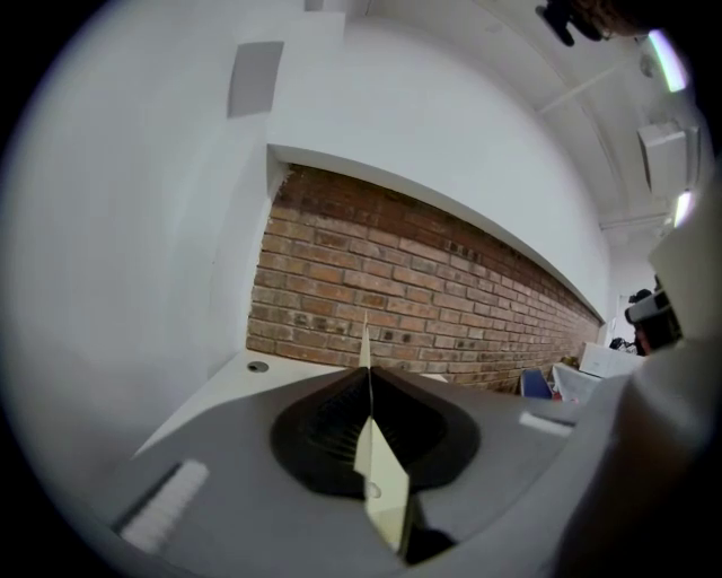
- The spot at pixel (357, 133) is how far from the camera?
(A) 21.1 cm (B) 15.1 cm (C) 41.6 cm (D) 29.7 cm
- C
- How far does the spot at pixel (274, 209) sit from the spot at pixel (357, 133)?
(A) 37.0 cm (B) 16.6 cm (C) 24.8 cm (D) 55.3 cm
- A
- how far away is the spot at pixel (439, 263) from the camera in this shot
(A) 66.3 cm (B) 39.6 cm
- A
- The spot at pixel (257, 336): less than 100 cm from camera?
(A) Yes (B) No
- A
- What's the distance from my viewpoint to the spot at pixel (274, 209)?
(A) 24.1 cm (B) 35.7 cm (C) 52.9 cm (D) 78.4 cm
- C
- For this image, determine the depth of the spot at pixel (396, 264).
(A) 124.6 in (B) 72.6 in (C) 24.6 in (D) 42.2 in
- C
